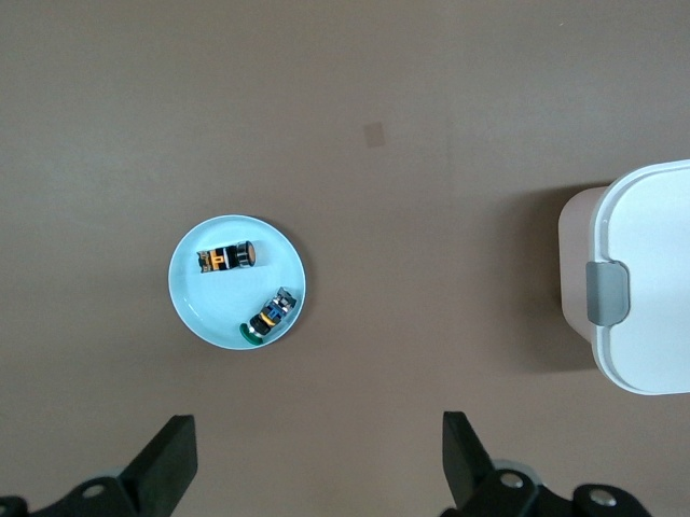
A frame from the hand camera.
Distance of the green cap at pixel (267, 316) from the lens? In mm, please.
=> Around 546 mm.
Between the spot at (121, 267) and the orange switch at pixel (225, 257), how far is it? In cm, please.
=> Around 16.7 cm.
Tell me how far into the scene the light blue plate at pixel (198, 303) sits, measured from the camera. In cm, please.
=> Around 58.1 cm.
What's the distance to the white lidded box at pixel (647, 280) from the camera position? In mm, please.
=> Around 404 mm.
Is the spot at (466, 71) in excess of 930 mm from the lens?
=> No.
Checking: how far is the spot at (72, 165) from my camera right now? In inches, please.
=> Around 21.9 in.
